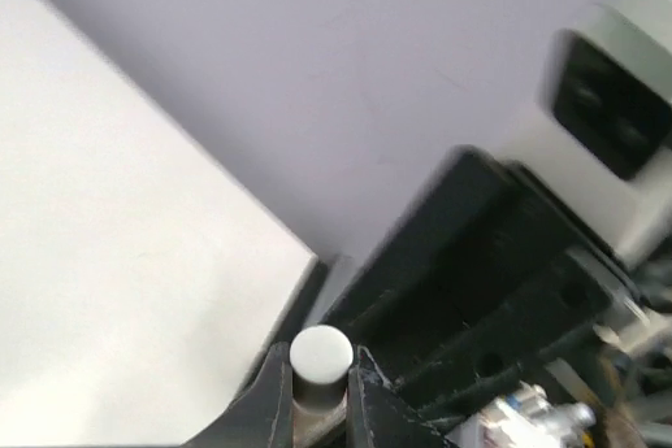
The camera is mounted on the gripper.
From the lens, the white cap at x=320, y=348 is about 13.1cm away.
